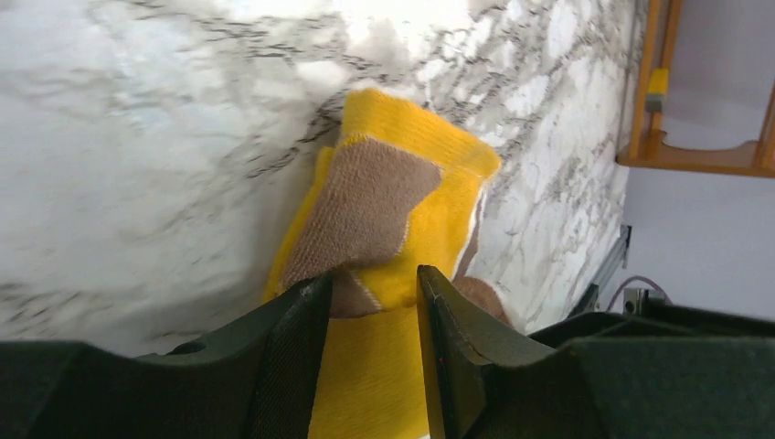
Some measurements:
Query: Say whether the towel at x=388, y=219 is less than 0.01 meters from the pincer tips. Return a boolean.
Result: false
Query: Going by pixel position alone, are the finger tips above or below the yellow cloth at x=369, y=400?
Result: The finger tips appear above the yellow cloth at x=369, y=400 in the image.
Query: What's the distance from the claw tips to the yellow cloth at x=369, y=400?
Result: About 0.04 meters from the yellow cloth at x=369, y=400.
